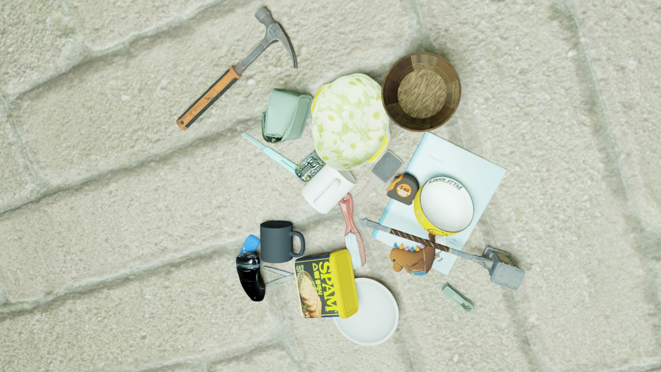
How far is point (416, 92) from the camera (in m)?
0.807
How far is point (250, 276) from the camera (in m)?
1.038
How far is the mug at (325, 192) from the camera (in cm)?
97.2
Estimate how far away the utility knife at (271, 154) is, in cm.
103.5
